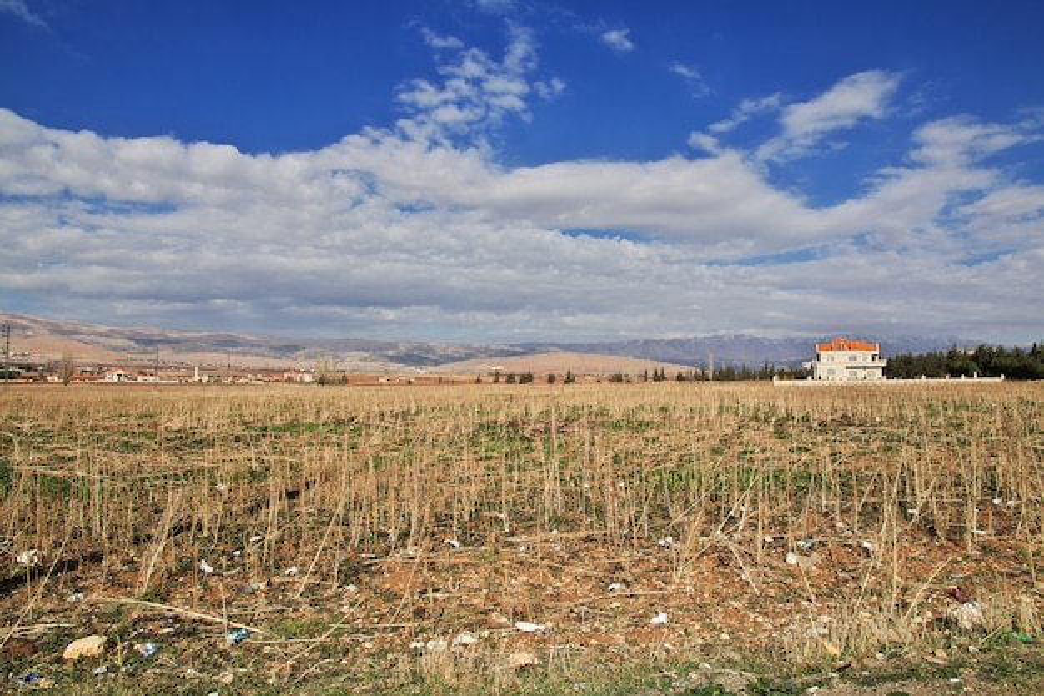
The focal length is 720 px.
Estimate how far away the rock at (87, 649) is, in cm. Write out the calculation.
Edges: (63, 651), (106, 644)
Actual size: about 31.3 cm
Size in the image = sqrt((106 - 63)^2 + (651 - 644)^2) = 44 px
Distance from the camera = focal length * actual size / size in the image = 720 * 31.3 / 44 = 512.2 cm
